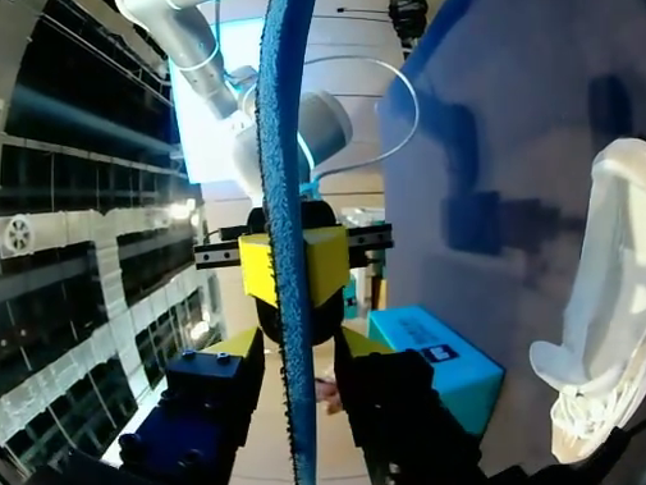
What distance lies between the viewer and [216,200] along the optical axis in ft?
6.940

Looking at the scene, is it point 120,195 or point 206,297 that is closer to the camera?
point 120,195

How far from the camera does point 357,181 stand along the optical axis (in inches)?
83.14

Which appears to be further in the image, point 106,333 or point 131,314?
point 131,314

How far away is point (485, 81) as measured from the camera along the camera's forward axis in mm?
309

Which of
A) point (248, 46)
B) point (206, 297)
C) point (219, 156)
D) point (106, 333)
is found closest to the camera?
point (248, 46)

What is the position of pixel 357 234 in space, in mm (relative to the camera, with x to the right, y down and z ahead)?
(22, -5, 168)

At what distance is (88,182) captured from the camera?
11.760 feet

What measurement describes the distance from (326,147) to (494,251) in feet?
0.981

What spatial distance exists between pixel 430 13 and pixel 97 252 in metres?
6.091

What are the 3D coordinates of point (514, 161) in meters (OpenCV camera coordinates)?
(0.267, -0.104, 0.292)

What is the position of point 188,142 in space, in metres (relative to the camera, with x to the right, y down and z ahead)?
(-0.833, -0.619, 1.457)

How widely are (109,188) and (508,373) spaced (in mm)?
6084

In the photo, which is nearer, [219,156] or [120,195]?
[219,156]

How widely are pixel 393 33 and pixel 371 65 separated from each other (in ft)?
1.416

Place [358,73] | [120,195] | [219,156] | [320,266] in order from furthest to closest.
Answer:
[120,195]
[358,73]
[219,156]
[320,266]

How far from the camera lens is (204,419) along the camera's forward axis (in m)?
0.061

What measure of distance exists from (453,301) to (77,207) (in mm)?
5499

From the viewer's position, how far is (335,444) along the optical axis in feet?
5.558

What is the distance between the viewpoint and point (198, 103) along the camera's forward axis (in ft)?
4.277

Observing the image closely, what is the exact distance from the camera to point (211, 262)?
0.173 metres

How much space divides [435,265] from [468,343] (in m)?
0.203

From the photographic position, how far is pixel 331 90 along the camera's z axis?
1923 millimetres
